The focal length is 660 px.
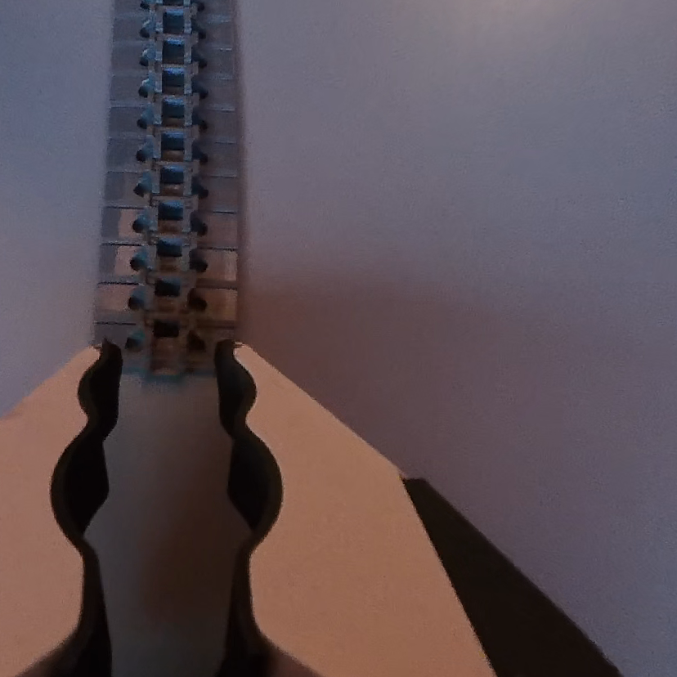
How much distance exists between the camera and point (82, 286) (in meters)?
0.17

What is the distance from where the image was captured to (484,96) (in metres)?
0.23

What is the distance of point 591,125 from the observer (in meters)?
0.24

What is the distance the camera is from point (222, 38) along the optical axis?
0.22m

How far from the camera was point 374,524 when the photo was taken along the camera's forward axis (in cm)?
8.9

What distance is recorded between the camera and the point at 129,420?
156 millimetres
